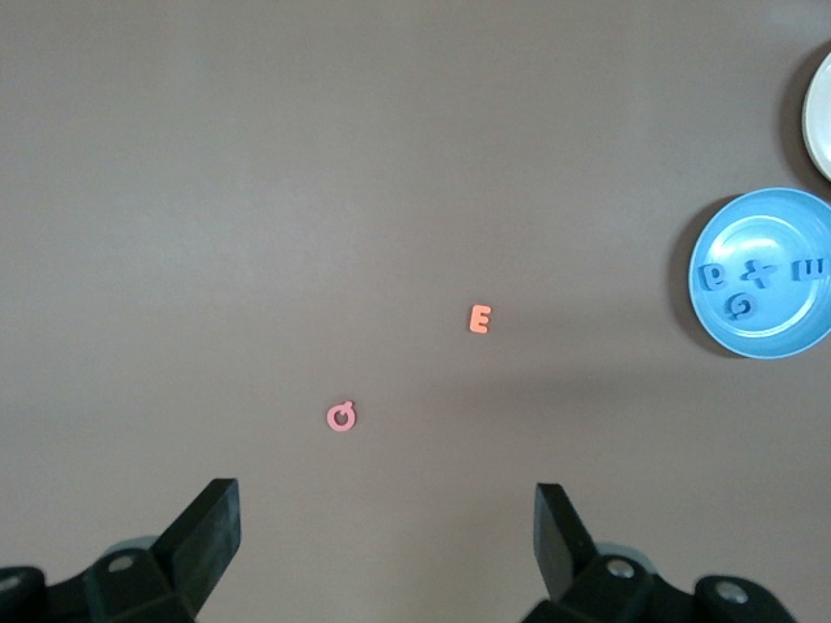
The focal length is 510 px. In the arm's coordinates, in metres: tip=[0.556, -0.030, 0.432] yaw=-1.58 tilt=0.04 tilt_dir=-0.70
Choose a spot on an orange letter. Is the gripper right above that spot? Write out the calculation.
Orange letter: at (481, 312)
Where the gripper would land: (402, 348)
Gap right in the image ~ 0.093 m
Gap up in the image ~ 0.041 m
Image right, in the arm's axes = (cos(yaw), sin(yaw)) = (cos(-1.58), sin(-1.58)) = (-0.009, -1.000)
Image up, in the arm's axes = (-sin(yaw), cos(yaw)) = (1.000, -0.009)
Move = gap right * image right + gap up * image up = 0.093 * (-0.009, -1.000) + 0.041 * (1.000, -0.009) = (0.040, -0.093) m
New position = tip + move = (0.556, -0.030) + (0.040, -0.093) = (0.596, -0.123) m
Distance to move = sqrt(0.040**2 + (-0.093)**2) = 0.101 m
Lined up (within 0.02 m)? 0.101 >= 0.02, so no
